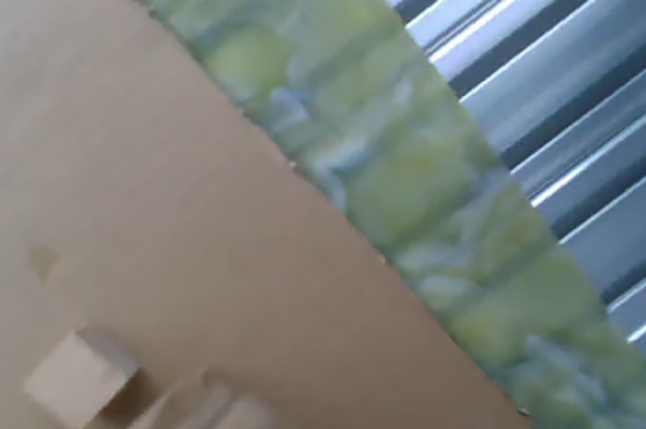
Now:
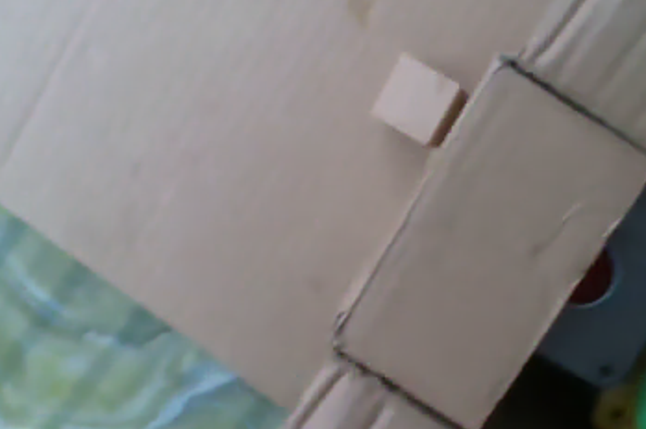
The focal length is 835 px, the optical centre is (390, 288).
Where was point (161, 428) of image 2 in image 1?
out of view
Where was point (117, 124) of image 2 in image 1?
out of view
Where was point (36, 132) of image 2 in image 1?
out of view
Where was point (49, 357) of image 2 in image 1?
out of view
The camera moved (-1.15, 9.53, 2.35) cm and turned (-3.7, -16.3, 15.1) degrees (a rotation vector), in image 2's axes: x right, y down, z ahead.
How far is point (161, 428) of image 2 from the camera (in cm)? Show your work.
Same point in image 1: out of view, so can't triangulate
Estimated depth ≈ 42.8 cm
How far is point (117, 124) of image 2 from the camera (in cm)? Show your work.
Same point in image 1: out of view, so can't triangulate
Estimated depth ≈ 40.1 cm
